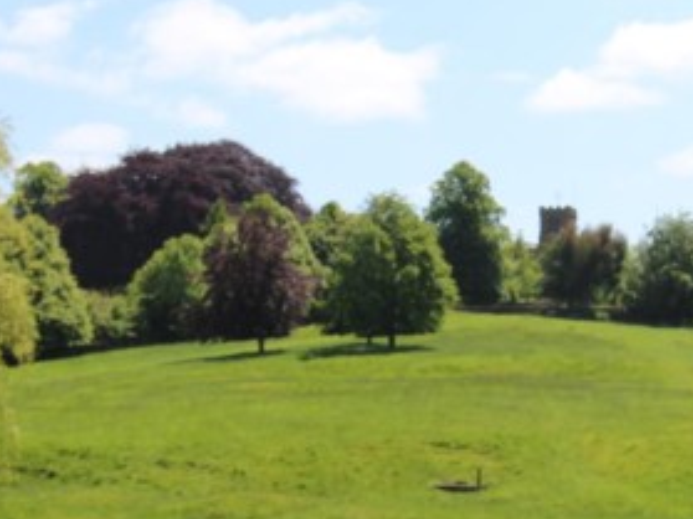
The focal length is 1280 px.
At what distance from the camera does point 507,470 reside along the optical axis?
1891 inches

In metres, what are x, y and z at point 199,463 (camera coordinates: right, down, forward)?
(-5.37, 7.65, 49.24)

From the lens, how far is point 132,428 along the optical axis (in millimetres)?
55212

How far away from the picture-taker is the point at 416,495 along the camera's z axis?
44.2 metres

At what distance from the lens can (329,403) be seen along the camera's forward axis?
62095 mm

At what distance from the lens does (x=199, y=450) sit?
5092cm

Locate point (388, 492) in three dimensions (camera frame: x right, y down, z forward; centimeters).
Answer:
(146, 818, 4501)

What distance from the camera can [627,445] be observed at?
50390 mm

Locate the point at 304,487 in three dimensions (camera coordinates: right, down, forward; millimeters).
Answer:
(-1469, 8095, 45919)

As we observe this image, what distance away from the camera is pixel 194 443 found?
171ft

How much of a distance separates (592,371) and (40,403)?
29997mm

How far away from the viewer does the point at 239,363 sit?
81.7 meters

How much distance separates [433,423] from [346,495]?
37.3 ft

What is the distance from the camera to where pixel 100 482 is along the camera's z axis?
46.9 meters
